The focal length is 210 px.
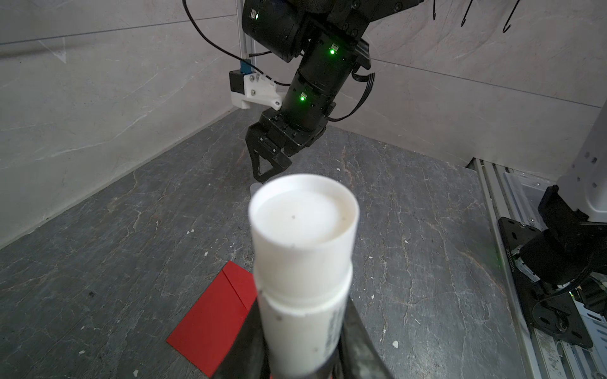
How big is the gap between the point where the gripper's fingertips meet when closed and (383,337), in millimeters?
249

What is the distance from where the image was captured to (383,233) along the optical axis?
38.8 cm

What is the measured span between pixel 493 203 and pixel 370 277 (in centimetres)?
35.4

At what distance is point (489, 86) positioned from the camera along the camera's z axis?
0.49 meters

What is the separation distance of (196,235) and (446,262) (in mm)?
421

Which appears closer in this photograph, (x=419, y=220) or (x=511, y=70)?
(x=419, y=220)

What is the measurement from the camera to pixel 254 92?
0.993 feet

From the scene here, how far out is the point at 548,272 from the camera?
0.32m

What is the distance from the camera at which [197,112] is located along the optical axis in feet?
1.95

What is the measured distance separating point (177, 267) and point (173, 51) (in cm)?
44.7

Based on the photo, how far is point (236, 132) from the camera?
0.59m

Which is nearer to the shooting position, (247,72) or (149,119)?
(247,72)

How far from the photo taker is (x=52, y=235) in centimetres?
33.2

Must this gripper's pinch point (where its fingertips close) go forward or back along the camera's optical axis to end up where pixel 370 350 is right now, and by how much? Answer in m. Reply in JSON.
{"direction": "back", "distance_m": 0.029}

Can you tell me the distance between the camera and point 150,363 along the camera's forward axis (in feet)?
0.78

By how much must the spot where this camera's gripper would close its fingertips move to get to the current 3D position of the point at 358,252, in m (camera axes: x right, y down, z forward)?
(0.093, 0.063, 0.262)

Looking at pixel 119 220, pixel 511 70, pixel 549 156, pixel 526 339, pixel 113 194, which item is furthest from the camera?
pixel 549 156

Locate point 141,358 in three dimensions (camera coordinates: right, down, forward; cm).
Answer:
(-18.2, 18.9, 23.9)

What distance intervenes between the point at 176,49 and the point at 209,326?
53.6 cm

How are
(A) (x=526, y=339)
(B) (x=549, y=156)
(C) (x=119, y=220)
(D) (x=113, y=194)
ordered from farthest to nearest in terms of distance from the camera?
(B) (x=549, y=156)
(D) (x=113, y=194)
(C) (x=119, y=220)
(A) (x=526, y=339)

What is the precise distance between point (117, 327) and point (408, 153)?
655mm

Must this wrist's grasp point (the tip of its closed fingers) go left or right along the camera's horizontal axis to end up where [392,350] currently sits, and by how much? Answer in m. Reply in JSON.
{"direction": "right", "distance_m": 0.111}

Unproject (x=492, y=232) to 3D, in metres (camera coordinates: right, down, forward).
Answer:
(0.367, 0.097, 0.410)

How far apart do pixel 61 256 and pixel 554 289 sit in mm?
738

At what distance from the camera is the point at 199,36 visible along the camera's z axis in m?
0.53

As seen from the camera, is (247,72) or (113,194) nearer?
(247,72)

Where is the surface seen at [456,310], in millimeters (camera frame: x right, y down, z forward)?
(218, 175, 302)
